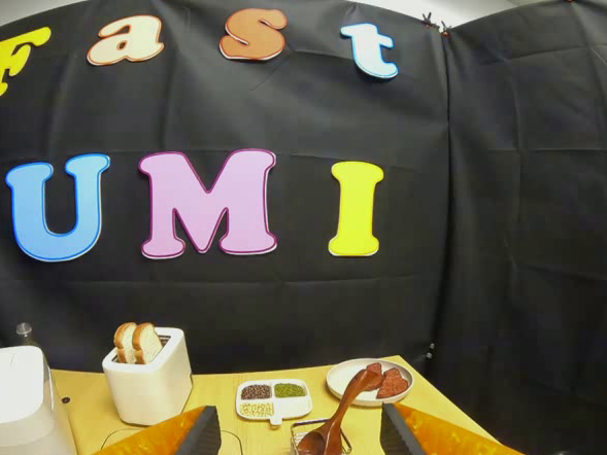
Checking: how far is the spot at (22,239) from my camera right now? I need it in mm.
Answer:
643
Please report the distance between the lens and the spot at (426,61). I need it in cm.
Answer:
107.6
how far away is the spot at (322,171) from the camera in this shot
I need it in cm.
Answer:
91.4
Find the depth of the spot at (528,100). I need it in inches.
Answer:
31.8
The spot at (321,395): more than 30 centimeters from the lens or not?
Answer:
yes
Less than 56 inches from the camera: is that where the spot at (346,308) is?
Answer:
yes
